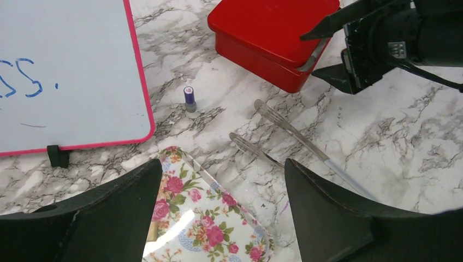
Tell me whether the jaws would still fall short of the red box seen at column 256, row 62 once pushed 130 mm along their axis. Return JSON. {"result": true}
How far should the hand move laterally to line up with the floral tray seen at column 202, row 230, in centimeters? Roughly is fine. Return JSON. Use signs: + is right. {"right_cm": -4}
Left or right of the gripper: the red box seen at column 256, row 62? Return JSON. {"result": "right"}
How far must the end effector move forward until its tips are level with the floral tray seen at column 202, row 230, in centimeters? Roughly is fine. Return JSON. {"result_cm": 3}
